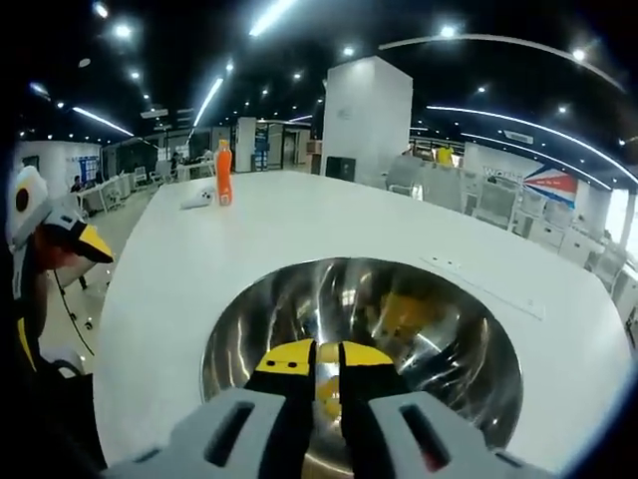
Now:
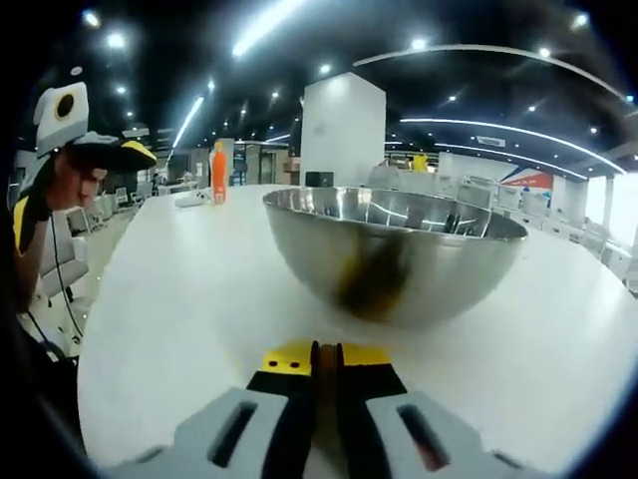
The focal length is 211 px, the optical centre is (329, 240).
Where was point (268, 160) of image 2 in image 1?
[291, 139]
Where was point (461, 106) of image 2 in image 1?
[489, 98]
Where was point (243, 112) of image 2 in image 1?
[265, 92]
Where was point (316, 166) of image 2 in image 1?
[338, 151]
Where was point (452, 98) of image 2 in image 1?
[480, 89]
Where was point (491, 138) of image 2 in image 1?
[519, 134]
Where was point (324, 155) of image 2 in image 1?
[346, 140]
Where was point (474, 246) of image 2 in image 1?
moved
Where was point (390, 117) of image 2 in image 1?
[416, 104]
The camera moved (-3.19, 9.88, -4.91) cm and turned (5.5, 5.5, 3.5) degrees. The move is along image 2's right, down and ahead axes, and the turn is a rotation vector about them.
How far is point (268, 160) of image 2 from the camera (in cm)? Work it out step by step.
In image 1: (291, 139)
Lens distortion: too large to triangulate
Estimated depth ≈ 577.4 cm
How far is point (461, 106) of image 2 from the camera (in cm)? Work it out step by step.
In image 1: (489, 98)
Lens distortion: too large to triangulate
Estimated depth ≈ 310.0 cm
